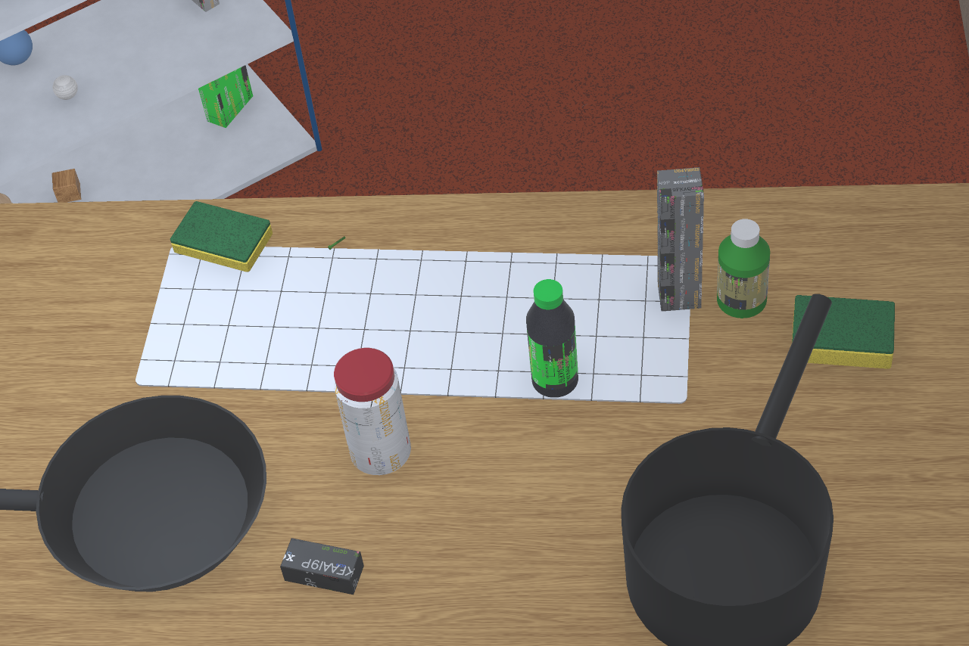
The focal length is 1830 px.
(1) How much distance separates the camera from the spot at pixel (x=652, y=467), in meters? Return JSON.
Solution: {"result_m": 1.80}
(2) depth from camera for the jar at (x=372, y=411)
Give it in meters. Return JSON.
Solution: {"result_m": 1.83}
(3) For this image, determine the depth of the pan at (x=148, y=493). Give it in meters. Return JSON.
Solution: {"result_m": 1.93}
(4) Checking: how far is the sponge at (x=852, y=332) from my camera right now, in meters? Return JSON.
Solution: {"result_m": 1.96}
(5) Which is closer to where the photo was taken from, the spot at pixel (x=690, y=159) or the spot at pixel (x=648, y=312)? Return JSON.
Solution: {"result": "spot at pixel (x=648, y=312)"}
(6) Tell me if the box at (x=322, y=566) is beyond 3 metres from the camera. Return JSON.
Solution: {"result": false}
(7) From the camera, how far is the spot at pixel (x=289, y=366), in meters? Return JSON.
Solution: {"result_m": 2.03}
